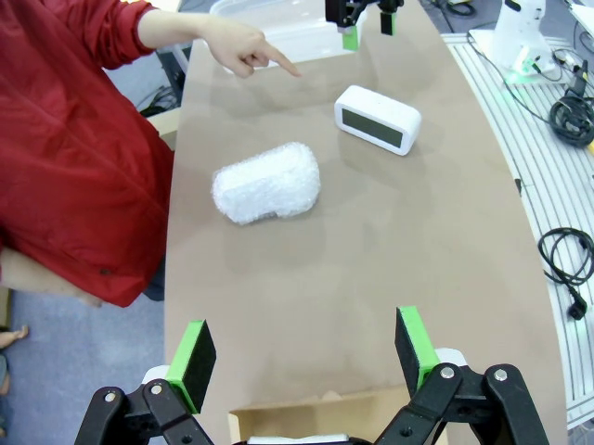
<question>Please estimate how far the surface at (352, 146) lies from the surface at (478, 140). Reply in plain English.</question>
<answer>The direct distance between the surface at (352, 146) and the surface at (478, 140) works out to 22.9 cm.</answer>
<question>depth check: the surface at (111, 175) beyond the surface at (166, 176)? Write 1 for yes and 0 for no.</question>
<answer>0</answer>
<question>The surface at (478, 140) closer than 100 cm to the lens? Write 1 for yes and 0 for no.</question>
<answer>1</answer>
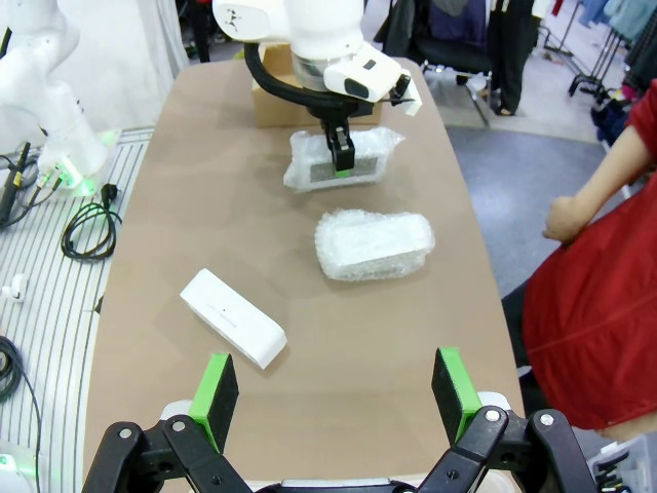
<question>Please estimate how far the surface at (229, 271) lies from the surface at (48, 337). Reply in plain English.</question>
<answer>The direct distance between the surface at (229, 271) and the surface at (48, 337) works out to 44.8 cm.</answer>
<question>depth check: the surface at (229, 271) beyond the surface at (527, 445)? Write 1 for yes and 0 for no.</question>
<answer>1</answer>
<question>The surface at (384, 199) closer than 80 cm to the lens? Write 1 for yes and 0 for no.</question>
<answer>1</answer>
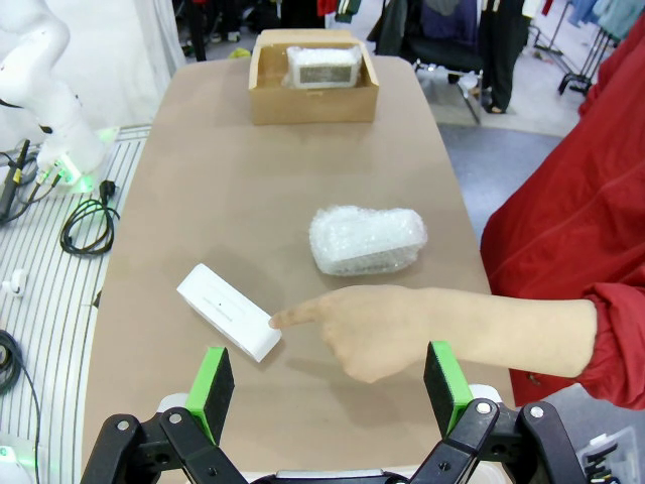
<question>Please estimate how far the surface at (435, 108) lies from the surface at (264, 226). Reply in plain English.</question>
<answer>The direct distance between the surface at (435, 108) and the surface at (264, 226) works out to 199.3 cm.</answer>
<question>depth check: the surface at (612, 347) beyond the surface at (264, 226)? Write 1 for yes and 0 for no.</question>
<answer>0</answer>
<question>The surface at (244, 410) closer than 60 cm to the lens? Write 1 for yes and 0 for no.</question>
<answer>1</answer>
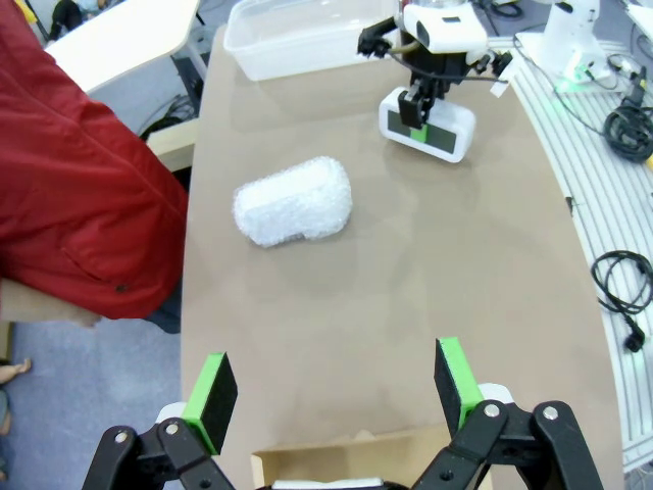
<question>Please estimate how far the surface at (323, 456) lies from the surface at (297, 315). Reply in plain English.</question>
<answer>The direct distance between the surface at (323, 456) and the surface at (297, 315) works out to 18.9 cm.</answer>
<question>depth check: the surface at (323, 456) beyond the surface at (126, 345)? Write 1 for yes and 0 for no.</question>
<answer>0</answer>
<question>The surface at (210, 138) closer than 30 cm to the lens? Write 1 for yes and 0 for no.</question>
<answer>0</answer>
